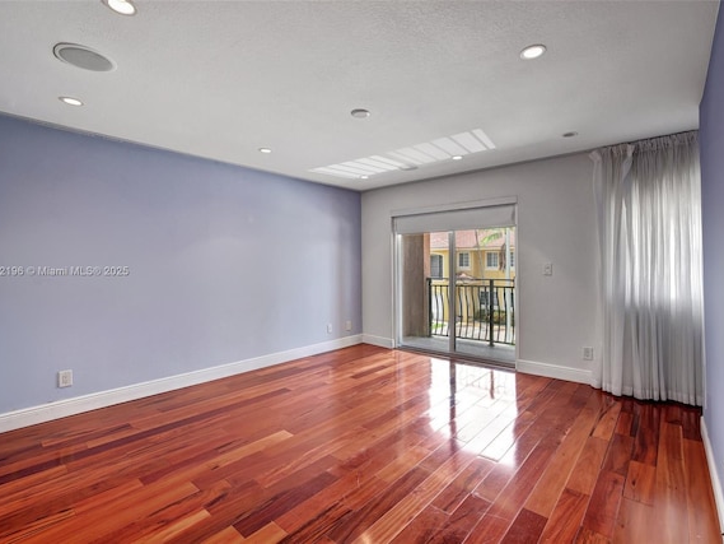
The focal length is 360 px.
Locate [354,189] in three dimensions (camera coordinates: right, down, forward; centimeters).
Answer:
(-12, -133, 576)

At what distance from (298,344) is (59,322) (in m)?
2.63

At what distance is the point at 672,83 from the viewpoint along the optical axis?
91.4 inches

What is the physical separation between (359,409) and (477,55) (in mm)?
2855

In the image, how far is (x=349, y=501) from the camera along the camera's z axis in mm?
2009

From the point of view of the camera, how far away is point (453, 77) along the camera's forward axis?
89.4 inches

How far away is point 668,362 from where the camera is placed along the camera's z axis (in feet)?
10.7

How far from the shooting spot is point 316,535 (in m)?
1.76

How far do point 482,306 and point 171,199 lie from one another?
4.17m

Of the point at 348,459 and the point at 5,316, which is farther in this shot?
the point at 5,316

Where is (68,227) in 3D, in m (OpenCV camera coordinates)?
(-2.60, -0.40, 3.25)

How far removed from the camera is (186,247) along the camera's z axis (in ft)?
13.1

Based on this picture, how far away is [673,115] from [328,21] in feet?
9.53

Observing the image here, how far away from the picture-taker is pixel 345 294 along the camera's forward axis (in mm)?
5757

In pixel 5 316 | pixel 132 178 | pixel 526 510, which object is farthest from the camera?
pixel 132 178

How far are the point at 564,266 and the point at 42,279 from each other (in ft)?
16.5

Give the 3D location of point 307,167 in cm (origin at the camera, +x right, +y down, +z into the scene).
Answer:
(-67, -129, 443)

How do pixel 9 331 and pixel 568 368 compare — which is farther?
pixel 568 368

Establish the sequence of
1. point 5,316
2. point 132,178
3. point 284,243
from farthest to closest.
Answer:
point 284,243, point 132,178, point 5,316

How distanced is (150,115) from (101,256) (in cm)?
145

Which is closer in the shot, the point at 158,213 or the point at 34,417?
the point at 34,417

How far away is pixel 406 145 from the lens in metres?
3.56

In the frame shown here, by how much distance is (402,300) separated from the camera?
18.7 ft
